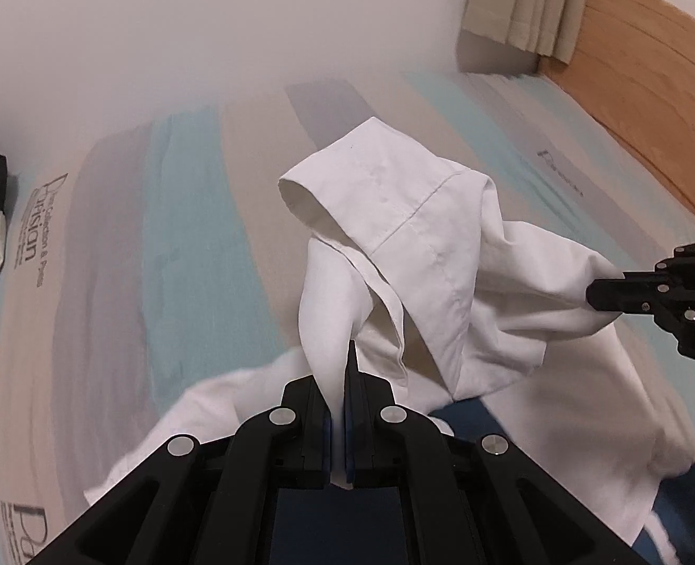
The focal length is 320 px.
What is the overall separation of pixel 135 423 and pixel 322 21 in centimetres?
79.6

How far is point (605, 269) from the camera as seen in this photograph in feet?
0.47

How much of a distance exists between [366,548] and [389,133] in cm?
26.3

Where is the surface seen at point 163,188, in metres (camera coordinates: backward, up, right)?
(-0.431, 0.145, -0.282)

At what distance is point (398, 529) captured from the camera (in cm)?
18.4

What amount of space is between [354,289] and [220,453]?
0.252 feet

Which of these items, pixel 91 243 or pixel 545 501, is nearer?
pixel 545 501

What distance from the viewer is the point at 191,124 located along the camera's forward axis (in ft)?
1.73

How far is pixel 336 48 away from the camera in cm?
62.4

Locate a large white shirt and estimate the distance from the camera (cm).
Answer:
(422, 247), 13.3 cm

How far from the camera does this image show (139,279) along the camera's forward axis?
0.34m

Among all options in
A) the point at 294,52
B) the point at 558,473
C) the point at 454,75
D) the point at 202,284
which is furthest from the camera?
the point at 454,75

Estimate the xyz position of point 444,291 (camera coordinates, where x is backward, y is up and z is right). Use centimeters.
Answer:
(-13.6, -0.4, 4.1)

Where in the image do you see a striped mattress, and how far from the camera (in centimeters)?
(170, 268), 34.9 centimeters

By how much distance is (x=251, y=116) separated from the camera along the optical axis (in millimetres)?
544

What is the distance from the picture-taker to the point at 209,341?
0.30 meters

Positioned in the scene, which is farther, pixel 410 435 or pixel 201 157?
pixel 201 157

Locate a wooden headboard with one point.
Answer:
(654,105)

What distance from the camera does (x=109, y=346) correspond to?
0.28 meters

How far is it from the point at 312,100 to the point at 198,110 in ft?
0.78
